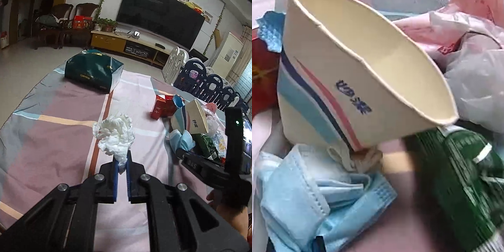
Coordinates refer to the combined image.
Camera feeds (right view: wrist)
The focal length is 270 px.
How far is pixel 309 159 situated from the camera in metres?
0.121

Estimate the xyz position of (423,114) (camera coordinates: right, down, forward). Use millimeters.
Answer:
(19, -5, 110)

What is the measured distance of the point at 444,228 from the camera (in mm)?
150

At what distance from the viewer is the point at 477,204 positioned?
123mm

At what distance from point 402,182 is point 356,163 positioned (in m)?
0.041

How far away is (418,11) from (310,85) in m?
0.261

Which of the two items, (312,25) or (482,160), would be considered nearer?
(312,25)

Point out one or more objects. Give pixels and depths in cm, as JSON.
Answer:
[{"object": "crumpled blue face mask", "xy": [322, 196], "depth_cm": 10.3}, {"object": "green snack bag", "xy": [482, 196], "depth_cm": 12.5}, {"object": "tipped paper cup", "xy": [357, 77], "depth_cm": 11.1}]

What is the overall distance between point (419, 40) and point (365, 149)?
12.0 cm

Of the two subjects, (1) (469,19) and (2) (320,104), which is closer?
(2) (320,104)

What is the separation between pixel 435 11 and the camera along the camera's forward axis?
0.610ft

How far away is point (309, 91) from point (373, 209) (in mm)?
69

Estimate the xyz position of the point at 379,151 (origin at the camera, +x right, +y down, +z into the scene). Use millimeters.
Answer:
(1, 15, 152)

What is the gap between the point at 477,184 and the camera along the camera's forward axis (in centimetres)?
12.8

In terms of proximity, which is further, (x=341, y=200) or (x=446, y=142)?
(x=446, y=142)

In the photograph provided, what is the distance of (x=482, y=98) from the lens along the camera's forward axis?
6.64 inches

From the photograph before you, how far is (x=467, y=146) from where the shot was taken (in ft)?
0.454

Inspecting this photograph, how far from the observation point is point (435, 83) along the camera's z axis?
4.96 inches
